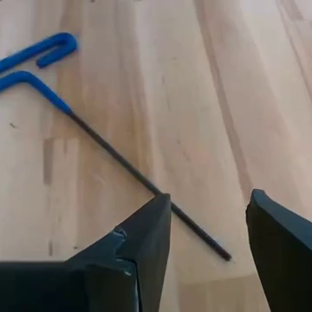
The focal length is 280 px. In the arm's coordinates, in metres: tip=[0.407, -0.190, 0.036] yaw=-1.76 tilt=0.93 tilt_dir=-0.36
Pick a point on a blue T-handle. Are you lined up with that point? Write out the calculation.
Blue T-handle: at (8, 63)
Going straight down, the gripper lands at: (188, 235)
Error right in the picture ≈ -0.111 m
Error up in the picture ≈ 0.094 m
Picture right, in the arm's axes = (cos(yaw), sin(yaw)) = (cos(-1.76), sin(-1.76)) = (-0.188, -0.982)
Picture up, in the arm's axes = (-sin(yaw), cos(yaw)) = (0.982, -0.188)
Move = error right × picture right + error up × picture up = -0.111 × (-0.188, -0.982) + 0.094 × (0.982, -0.188) = (0.113, 0.091) m
Goal = tip + move = (0.407, -0.190) + (0.113, 0.091) = (0.520, -0.099) m
Distance to move = √(0.113² + 0.091²) = 0.145 m
Lined up (within 0.02 m)? 0.145 ≥ 0.02, so no
